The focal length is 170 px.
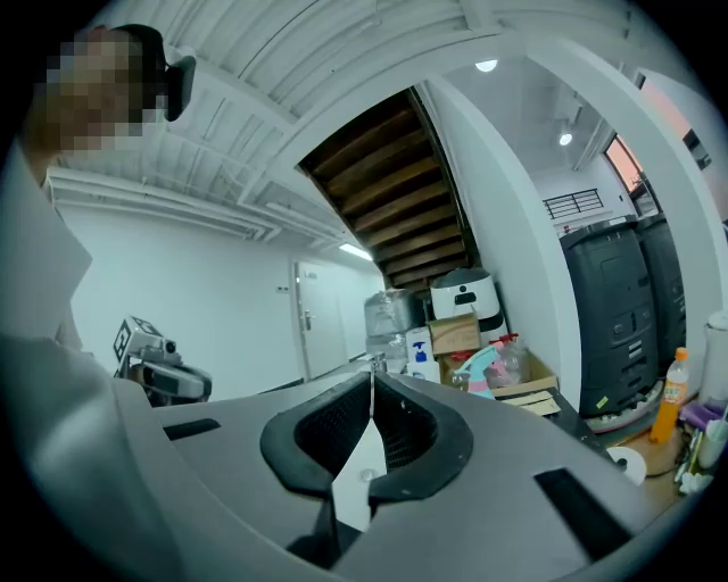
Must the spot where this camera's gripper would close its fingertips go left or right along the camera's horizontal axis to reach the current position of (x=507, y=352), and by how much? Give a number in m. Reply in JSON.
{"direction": "right", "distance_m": 0.759}

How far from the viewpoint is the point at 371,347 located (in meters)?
1.695

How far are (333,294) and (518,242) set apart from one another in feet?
10.188

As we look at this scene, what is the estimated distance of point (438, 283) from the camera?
1392 millimetres

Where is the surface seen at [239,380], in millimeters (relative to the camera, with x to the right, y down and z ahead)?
(-1621, 1110, 1657)

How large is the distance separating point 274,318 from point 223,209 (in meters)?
1.577

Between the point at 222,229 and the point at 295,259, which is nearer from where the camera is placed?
the point at 222,229

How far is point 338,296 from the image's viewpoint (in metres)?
3.499

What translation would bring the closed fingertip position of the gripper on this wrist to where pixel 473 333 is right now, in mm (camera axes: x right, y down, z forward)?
(636, 219, 851)

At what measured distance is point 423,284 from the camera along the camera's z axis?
247.3 centimetres

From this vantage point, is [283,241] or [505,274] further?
[283,241]

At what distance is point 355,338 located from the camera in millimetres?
3650

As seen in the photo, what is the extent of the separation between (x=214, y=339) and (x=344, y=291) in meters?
2.518

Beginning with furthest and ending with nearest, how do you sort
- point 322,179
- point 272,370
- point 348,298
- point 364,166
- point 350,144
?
point 348,298, point 272,370, point 322,179, point 364,166, point 350,144

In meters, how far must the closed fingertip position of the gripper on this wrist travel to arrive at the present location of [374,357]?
0.434

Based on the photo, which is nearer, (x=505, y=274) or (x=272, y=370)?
(x=505, y=274)

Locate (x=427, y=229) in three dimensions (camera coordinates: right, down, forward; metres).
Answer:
(0.687, -0.755, 2.019)

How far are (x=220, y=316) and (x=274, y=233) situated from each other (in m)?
1.320

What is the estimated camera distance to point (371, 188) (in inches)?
66.51

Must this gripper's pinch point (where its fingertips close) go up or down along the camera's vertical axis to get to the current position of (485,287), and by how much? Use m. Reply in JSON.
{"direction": "up", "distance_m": 0.074}

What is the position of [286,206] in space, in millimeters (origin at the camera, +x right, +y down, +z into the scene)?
(-1097, -1070, 1945)

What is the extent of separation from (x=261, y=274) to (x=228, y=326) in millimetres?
864

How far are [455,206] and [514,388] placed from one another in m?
1.735

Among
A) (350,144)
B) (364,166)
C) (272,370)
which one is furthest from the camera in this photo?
(272,370)

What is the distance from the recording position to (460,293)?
3.968 ft

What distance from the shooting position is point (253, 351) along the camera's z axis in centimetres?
190.7

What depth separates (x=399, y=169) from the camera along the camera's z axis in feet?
5.007
